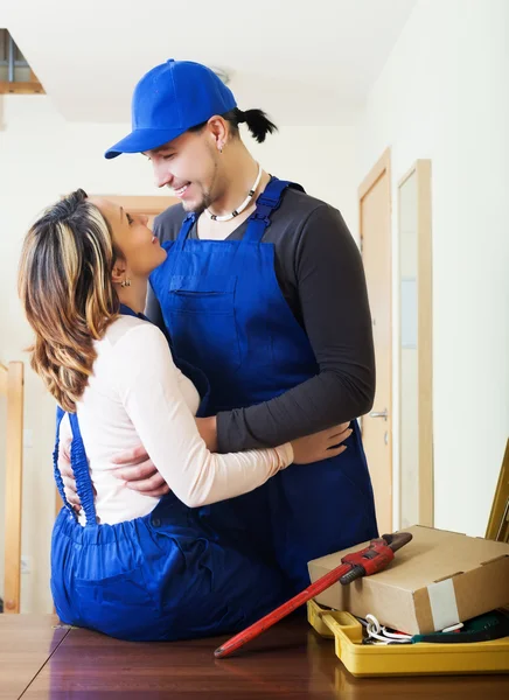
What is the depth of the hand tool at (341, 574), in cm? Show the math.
Edges: (217, 649), (413, 537)
True span across the line of sight: about 33.0 cm
Span in the image = sqrt((413 - 217)^2 + (649 - 537)^2) = 226 px
Focal length: about 900 px
Depth = focal length * true span / span in the image = 900 * 33.0 / 226 = 131.4 cm
